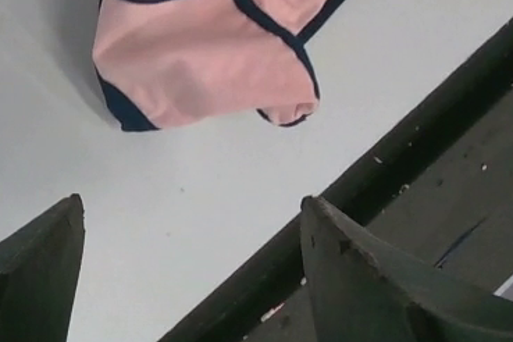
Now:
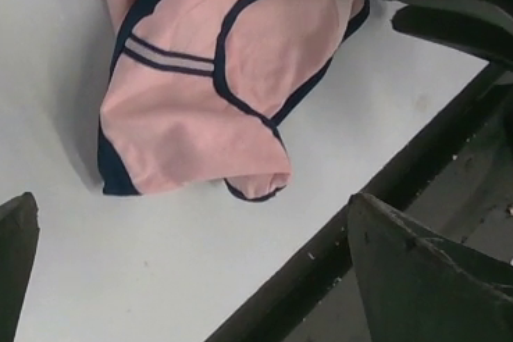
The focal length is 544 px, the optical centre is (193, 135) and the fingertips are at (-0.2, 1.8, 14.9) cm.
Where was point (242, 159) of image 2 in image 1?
[256, 91]
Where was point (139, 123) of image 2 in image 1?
[135, 64]
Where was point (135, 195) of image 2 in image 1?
[155, 130]
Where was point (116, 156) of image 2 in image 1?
[123, 97]
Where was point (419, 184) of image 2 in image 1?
out of view
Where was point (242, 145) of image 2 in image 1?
[255, 76]
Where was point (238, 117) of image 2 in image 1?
[252, 41]
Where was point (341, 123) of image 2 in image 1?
[408, 15]
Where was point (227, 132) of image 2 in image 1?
[237, 63]
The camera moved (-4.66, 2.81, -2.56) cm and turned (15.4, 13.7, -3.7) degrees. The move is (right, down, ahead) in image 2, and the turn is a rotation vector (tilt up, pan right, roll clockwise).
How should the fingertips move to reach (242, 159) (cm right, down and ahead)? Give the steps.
Same point in image 1: (256, 91)
Lens distortion: small
Without the rotation = (256, 91) rotated by (-15.4, -13.7, 3.7) degrees = (122, 239)
Shift in x = 122 − 242 = -120 px
Pixels from centre = 122 − 193 = -71 px
Depth = (focal length × move right − pixels from centre × move ahead) ÷ shift = (544 × (-4.66) − (-71) × (-2.56)) ÷ (-120) = (-2535.04 − 181.76) ÷ (-120) = -2716.8 ÷ (-120) = 22.6 cm
Right of the camera = (x − centre x) × depth ÷ focal length = (242 − 193) × 22.6 ÷ 544 = 2.0 cm
Down from the camera = (y − centre y) × depth ÷ focal length = (159 − 135) × 22.6 ÷ 544 = 1.0 cm
From the fingertips = (right, down, depth) − fingertips = (2.0, 1.0, 22.6) − (-0.2, 1.8, 14.9) = (2.2, -0.8, 7.7) cm
Between the fingers? no
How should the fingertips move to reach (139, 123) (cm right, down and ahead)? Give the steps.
Same point in image 1: (135, 64)
Lens distortion: small
Without the rotation = (135, 64) rotated by (-15.4, -13.7, 3.7) degrees = (-3, 204)
Shift in x = -3 − 139 = -142 px
Pixels from centre = -3 − 193 = -196 px
Depth = (focal length × move right − pixels from centre × move ahead) ÷ shift = (544 × (-4.66) − (-196) × (-2.56)) ÷ (-142) = (-2535.04 − 501.76) ÷ (-142) = -3036.8 ÷ (-142) = 21.4 cm
Right of the camera = (x − centre x) × depth ÷ focal length = (139 − 193) × 21.4 ÷ 544 = -2.1 cm
Down from the camera = (y − centre y) × depth ÷ focal length = (123 − 135) × 21.4 ÷ 544 = -0.5 cm
From the fingertips = (right, down, depth) − fingertips = (-2.1, -0.5, 21.4) − (-0.2, 1.8, 14.9) = (-1.9, -2.3, 6.5) cm
Between the fingers? no
